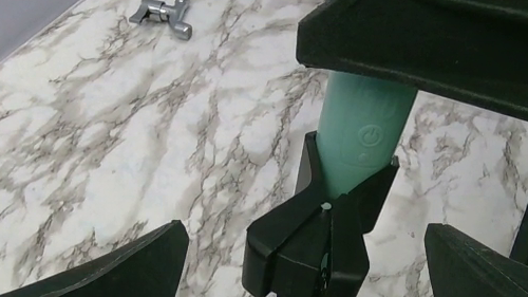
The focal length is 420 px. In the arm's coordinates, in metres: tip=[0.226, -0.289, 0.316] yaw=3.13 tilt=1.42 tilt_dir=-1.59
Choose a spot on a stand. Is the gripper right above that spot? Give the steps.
Stand: pixel (305, 246)
Spot straight below the gripper: (308, 235)
Offset right in the picture ≈ -0.001 m
Offset up in the picture ≈ -0.009 m
Picture right, in the arm's axes = (cos(yaw), sin(yaw)) = (cos(3.13), sin(3.13)) = (-1.000, 0.012)
Picture up, in the arm's axes = (-sin(yaw), cos(yaw)) = (-0.012, -1.000)
Move = offset right · picture right + offset up · picture up = -0.001 · (-1.000, 0.012) + (-0.009) · (-0.012, -1.000) = (0.001, 0.009) m
Goal = tip + move = (0.226, -0.289) + (0.001, 0.009) = (0.227, -0.280) m
Length of the move = √(0.001² + 0.009²) = 0.009 m
Lined up (within 0.02 m)? 0.009 < 0.02, so yes
